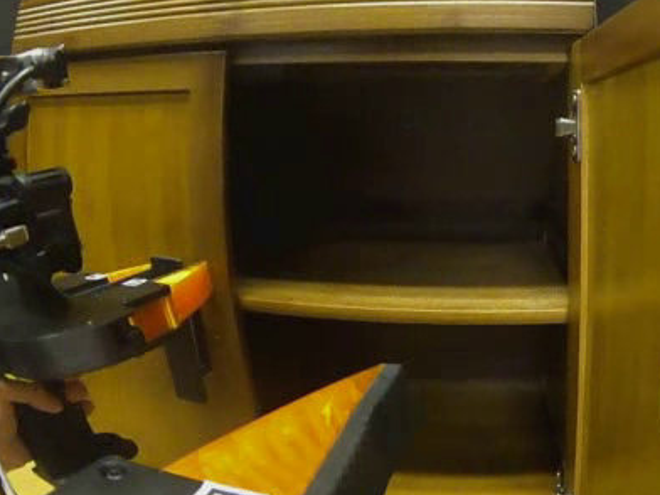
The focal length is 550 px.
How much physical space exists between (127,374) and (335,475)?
46.1 centimetres

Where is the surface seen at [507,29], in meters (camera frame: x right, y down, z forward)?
(0.112, -0.163, 0.315)

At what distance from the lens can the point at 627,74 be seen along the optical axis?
0.793 ft

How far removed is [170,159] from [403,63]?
0.682ft

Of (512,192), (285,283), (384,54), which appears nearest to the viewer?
(384,54)

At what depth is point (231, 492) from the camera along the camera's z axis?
0.094 metres

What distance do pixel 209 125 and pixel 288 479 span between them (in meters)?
0.356

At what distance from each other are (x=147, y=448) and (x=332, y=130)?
1.713 ft

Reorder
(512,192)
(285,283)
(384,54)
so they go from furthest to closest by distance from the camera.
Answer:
(512,192), (285,283), (384,54)

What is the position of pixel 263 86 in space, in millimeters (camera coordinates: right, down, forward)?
(-70, -167, 498)

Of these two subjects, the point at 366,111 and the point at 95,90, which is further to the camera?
the point at 366,111

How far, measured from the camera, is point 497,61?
337 millimetres

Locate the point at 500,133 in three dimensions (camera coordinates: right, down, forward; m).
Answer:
(0.227, -0.172, 0.680)

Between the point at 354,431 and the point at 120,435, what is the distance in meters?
0.521

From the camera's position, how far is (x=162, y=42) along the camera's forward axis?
1.292ft

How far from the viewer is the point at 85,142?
1.483ft

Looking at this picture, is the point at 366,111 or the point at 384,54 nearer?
the point at 384,54

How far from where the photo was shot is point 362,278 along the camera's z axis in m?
0.509

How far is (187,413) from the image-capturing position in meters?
0.494

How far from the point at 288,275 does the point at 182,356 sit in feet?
0.464

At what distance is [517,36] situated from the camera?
1.071 feet

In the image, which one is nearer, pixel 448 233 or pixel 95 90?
pixel 95 90

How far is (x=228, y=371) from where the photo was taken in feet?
1.528
